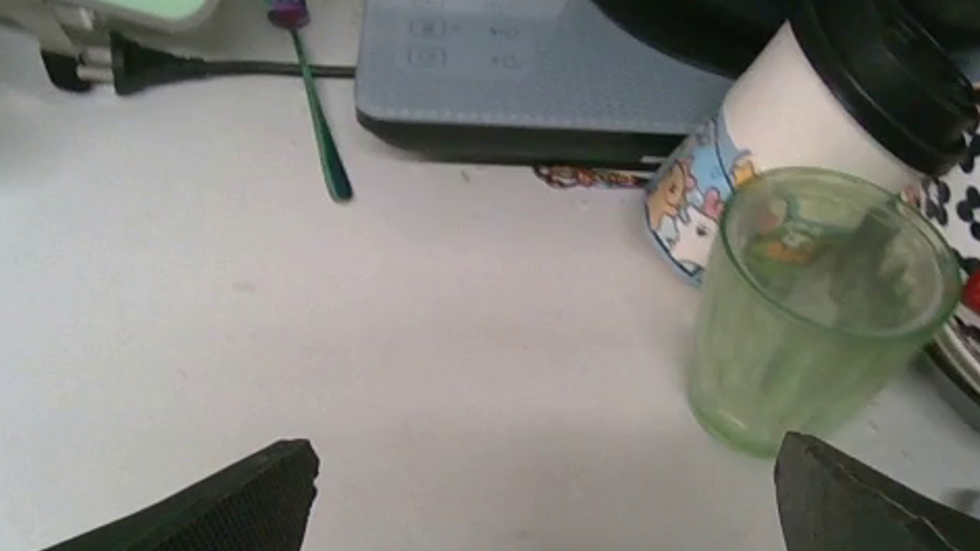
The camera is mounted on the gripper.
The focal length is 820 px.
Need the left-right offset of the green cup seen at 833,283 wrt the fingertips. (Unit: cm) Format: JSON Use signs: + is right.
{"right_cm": 12.0}
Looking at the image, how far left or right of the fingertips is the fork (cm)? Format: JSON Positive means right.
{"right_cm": -14.6}
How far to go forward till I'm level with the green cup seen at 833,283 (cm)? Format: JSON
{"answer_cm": 15.0}
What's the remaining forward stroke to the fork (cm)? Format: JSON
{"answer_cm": 38.3}
